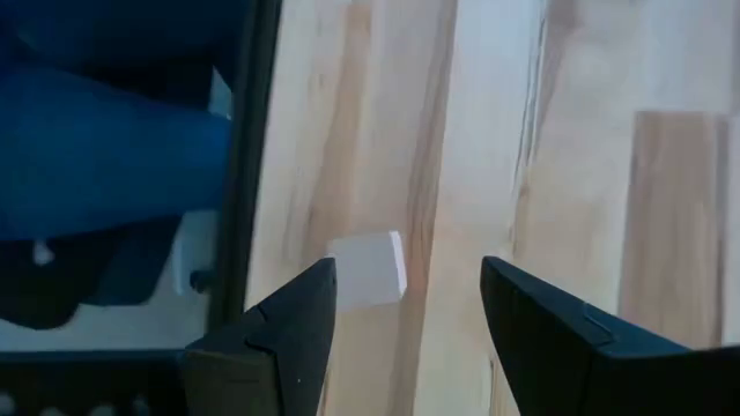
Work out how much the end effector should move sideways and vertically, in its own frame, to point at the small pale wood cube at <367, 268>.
0.014 m to the left; 0.026 m down
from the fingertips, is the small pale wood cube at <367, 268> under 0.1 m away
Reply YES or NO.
YES
